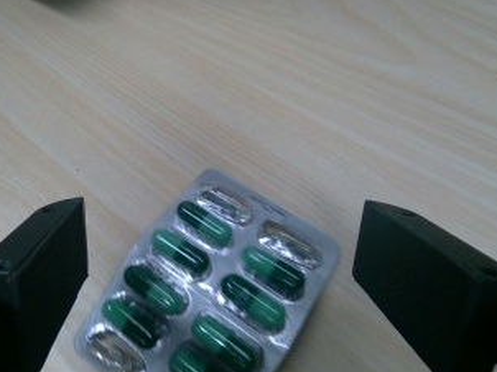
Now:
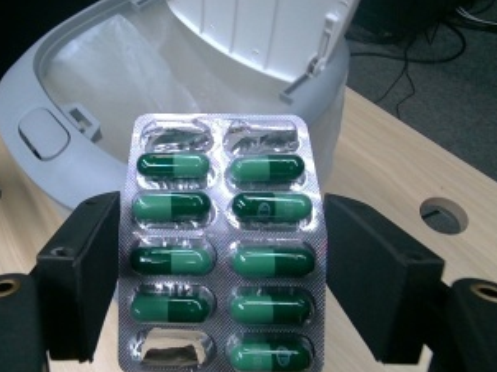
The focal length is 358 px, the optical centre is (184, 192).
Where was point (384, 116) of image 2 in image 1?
out of view
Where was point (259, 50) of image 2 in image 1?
out of view
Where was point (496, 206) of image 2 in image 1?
out of view
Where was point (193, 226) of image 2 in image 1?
moved
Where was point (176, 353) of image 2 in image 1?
moved
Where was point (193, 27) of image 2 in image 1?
out of view
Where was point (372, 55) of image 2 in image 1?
out of view
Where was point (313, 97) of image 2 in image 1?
out of view
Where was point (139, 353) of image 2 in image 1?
moved
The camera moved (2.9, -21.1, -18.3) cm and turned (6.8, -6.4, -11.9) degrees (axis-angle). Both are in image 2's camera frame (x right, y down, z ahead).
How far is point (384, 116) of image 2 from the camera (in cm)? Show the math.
In image 1: out of view, so can't triangulate
Depth by eye ≈ 49.0 cm
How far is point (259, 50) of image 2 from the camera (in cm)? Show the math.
In image 1: out of view, so can't triangulate
Depth by eye ≈ 23.6 cm
